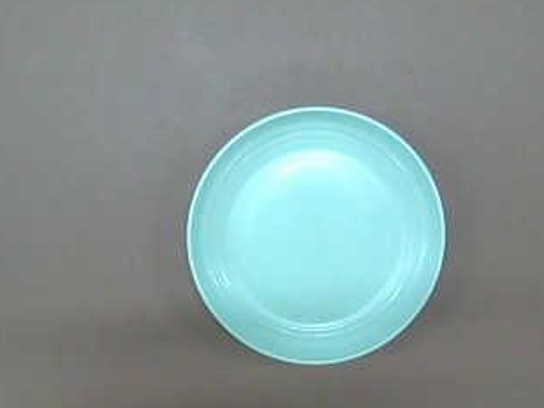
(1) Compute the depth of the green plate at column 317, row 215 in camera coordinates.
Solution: Approximately 53.8cm.
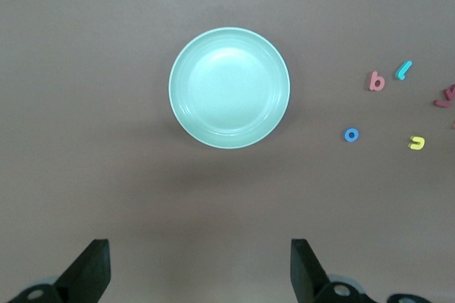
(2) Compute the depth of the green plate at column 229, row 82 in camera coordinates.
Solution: Approximately 51.8cm.
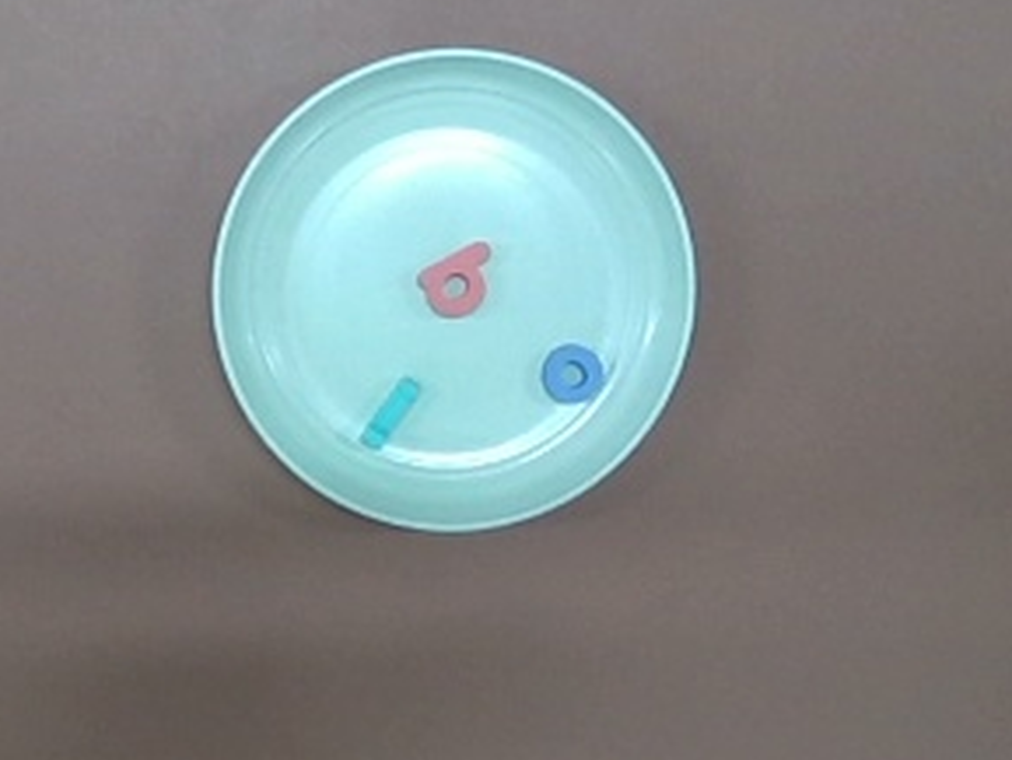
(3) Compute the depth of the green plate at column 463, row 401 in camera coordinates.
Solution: Approximately 57.9cm.
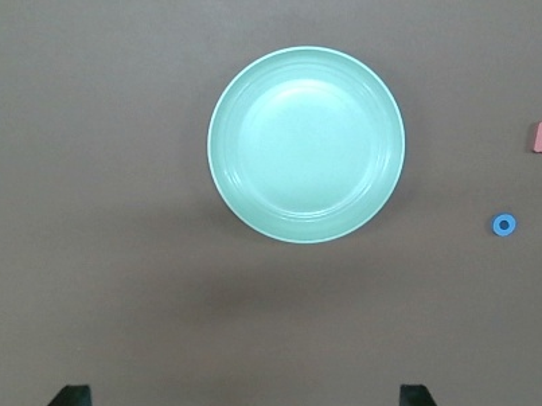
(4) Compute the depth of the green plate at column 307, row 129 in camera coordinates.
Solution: Approximately 53.8cm.
